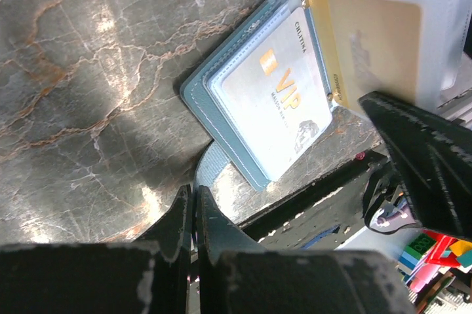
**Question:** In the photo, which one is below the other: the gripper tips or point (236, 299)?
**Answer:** point (236, 299)

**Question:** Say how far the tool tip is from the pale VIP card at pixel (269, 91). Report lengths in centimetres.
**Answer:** 6.5cm

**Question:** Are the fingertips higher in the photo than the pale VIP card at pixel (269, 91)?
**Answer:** no

